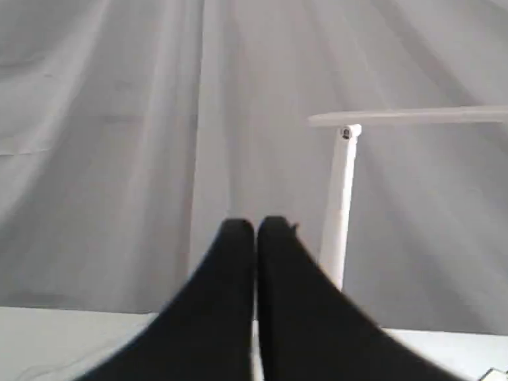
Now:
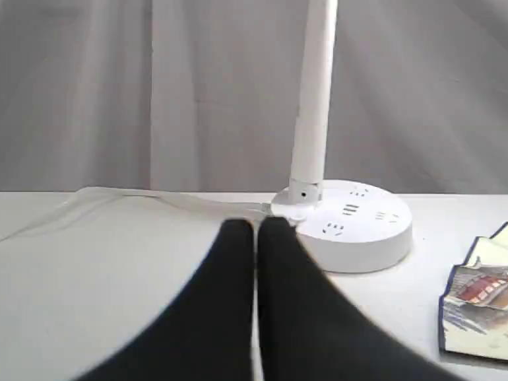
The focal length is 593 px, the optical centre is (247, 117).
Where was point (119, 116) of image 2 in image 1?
[163, 212]
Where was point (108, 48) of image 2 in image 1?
[157, 152]
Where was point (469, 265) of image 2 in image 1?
out of view
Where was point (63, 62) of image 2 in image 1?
[116, 162]
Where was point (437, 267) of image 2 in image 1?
out of view
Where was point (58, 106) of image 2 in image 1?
[110, 201]
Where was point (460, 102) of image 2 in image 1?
[478, 210]
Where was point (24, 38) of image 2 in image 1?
[85, 140]
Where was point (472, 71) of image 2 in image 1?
[488, 182]
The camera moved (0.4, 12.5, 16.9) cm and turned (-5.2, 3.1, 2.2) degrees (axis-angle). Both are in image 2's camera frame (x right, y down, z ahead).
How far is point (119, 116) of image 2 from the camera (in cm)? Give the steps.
Match in image 1: (163, 212)
Lens distortion: small
Without the rotation = (163, 212) rotated by (5.2, -3.1, -2.2) degrees = (134, 162)
Parallax in y = 162 - 116 = 46 px
Pixels from centre = 162 - 117 = 45 px
Depth = (focal length * move down - pixels from centre * move ahead) / parallax = (593 * 12.5 - 45 * 16.9) / 46 = (7412.5 - 760.5) / 46 = 6652 / 46 = 144.6 cm
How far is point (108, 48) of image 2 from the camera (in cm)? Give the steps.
Match in image 1: (157, 152)
Lens distortion: small
Without the rotation = (157, 152) rotated by (5.2, -3.1, -2.2) degrees = (124, 102)
Parallax in y = 102 - 48 = 54 px
Pixels from centre = 102 - 117 = -15 px
Depth = (focal length * move down - pixels from centre * move ahead) / parallax = (593 * 12.5 - (-15) * 16.9) / 54 = (7412.5 - (-253.5)) / 54 = 7666 / 54 = 142.0 cm
